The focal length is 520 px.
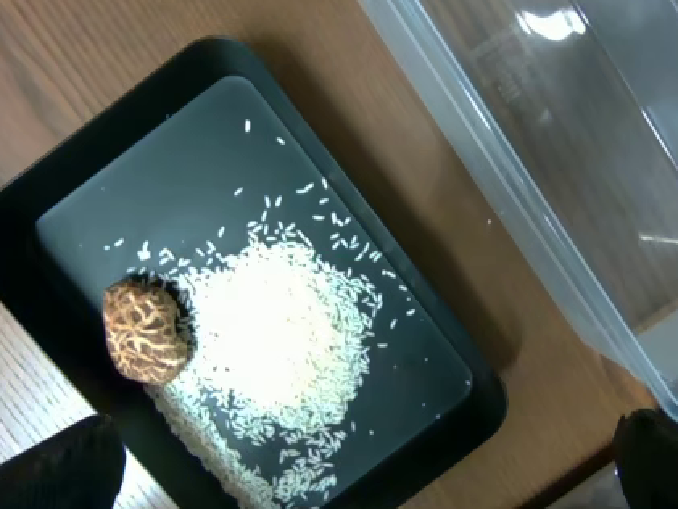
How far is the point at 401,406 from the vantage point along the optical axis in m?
0.332

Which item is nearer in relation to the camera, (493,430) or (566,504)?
(493,430)

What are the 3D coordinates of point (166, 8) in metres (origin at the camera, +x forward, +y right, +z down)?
(0.316, -0.102, -0.146)

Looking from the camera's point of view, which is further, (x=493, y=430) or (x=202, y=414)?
(x=202, y=414)

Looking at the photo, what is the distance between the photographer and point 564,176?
0.323m

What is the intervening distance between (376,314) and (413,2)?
0.178 m

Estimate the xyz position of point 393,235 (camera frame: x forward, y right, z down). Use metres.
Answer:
(0.326, 0.035, -0.011)

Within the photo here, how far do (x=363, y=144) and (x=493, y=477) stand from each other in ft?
0.760

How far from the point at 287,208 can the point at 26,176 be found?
0.475 ft

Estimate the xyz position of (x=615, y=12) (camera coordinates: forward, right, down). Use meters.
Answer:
(0.302, 0.166, -0.146)

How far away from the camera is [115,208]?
1.057 ft

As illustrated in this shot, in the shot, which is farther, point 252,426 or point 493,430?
point 252,426

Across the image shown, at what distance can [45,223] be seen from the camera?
0.324 metres

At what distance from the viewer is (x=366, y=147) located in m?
0.322

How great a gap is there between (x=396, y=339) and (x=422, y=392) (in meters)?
0.039

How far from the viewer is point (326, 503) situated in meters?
0.335

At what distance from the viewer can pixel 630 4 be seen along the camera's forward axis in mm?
285

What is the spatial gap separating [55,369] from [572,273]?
0.302 meters

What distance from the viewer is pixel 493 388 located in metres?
0.319

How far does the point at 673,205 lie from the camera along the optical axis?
12.75 inches

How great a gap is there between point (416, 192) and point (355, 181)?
0.039 m
